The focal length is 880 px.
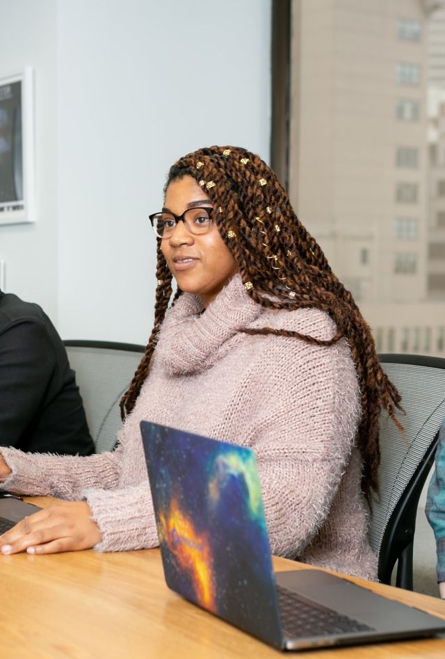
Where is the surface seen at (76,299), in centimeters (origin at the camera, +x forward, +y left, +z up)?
(286, 47, 10)

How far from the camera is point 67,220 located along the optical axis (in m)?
2.83

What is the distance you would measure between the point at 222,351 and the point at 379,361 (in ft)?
1.06

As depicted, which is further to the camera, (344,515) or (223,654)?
(344,515)

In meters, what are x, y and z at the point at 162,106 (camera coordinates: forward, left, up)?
(3.04, 0.21, 0.77)

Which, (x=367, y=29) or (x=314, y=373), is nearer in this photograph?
(x=314, y=373)

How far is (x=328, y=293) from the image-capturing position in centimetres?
156

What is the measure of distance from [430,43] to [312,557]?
1.87m

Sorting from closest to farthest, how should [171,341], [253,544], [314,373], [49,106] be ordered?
[253,544]
[314,373]
[171,341]
[49,106]

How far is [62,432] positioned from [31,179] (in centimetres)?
101

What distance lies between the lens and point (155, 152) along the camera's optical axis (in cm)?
302

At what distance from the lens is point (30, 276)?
2904 mm

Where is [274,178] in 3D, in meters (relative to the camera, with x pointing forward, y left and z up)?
(1.72, -0.10, 0.29)

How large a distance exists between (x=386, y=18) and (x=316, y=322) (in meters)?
1.78

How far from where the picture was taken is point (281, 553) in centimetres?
138

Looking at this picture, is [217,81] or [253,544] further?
[217,81]

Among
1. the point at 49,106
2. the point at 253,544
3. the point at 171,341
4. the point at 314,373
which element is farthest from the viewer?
the point at 49,106

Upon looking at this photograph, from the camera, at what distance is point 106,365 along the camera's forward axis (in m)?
2.37

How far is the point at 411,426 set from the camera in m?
1.61

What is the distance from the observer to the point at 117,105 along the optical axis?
292 centimetres

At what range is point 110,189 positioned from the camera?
9.61 feet

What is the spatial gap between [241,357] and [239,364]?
0.07 feet

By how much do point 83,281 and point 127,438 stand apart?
115cm
